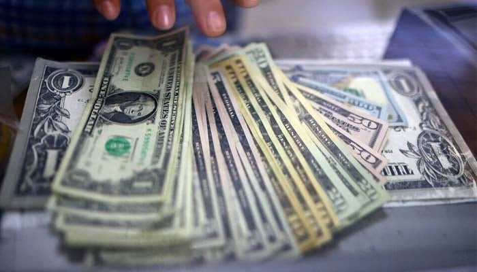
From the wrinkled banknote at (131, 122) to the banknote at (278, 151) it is 10.4 cm.
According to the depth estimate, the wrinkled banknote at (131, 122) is 43.1 cm from the camera.
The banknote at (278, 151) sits 42.6 cm from the camera.
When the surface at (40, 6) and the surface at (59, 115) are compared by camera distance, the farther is the surface at (40, 6).
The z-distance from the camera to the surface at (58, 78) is 46.5 cm.
